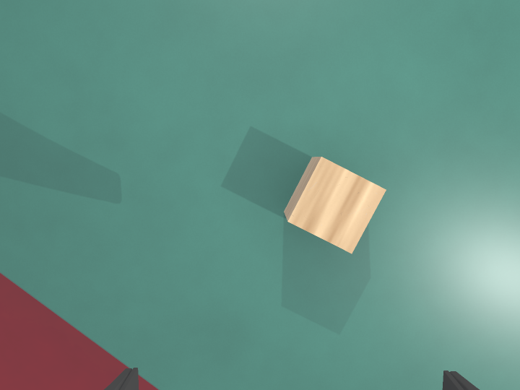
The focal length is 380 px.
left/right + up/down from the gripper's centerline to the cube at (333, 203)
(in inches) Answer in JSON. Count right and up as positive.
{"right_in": 1.1, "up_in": 1.8}
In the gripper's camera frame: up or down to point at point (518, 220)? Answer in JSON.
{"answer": "up"}
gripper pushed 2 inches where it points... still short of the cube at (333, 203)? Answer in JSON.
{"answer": true}
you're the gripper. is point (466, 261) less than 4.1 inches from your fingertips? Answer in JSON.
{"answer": false}
